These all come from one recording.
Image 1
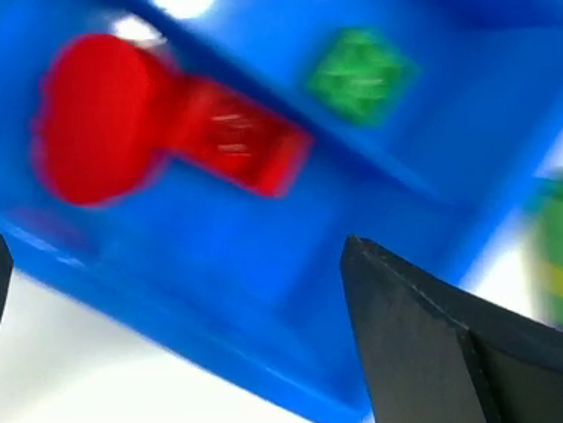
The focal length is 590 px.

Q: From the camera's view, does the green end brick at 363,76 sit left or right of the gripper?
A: right
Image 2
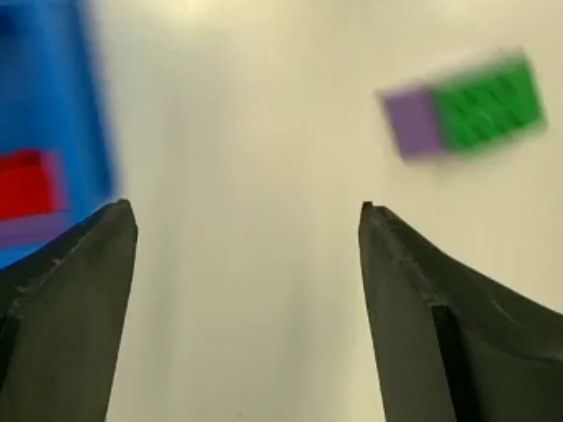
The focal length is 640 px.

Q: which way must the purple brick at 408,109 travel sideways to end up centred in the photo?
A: left
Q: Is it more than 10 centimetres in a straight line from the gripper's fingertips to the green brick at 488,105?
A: yes
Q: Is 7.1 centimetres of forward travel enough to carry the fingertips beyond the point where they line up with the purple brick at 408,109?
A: no
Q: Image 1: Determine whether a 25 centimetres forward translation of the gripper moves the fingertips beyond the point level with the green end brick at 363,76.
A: yes
